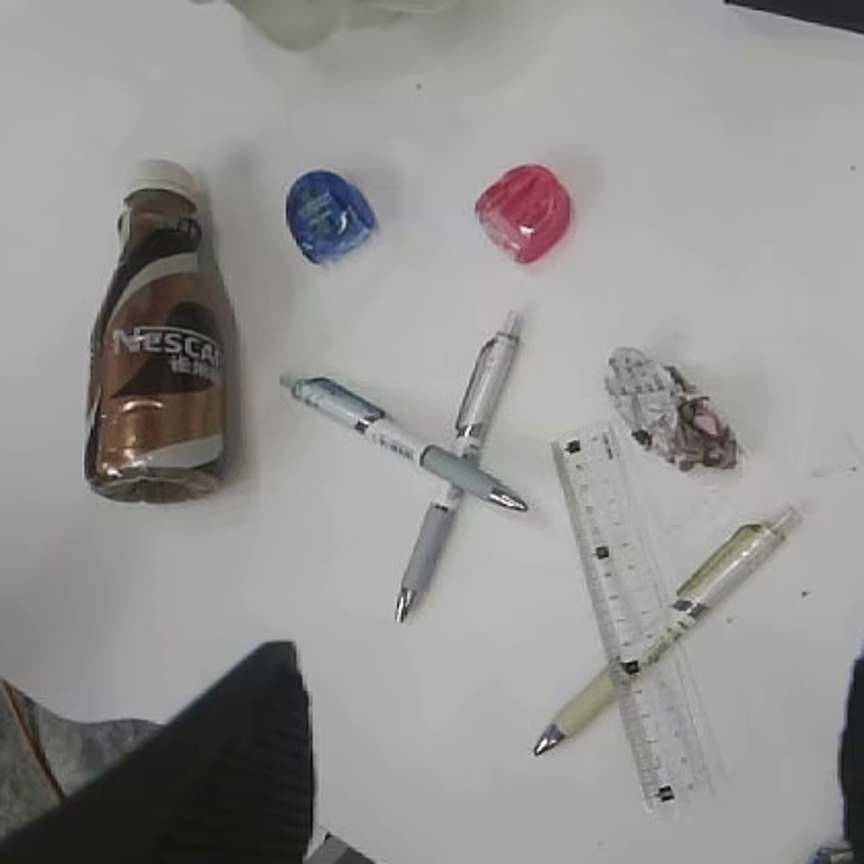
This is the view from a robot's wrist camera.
Along the tool axis, the ruler sits beyond the tool tip by 26.2 centimetres.
The distance from the fingertips to the coffee is 39.5 centimetres.
The left-right offset of the ruler with respect to the end effector is 2.9 centimetres right.
